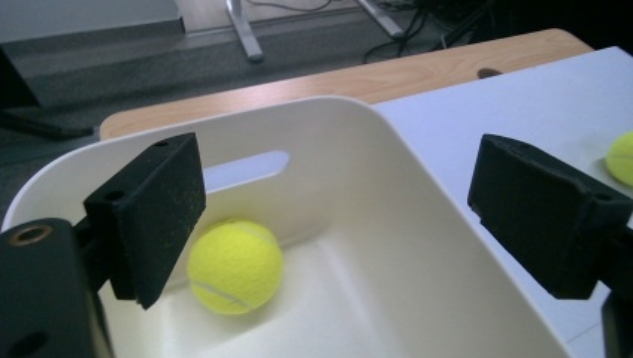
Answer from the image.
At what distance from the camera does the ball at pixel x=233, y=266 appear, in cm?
I'd say 21.1 cm.
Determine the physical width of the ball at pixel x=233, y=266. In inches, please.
My estimate is 2.5 in.
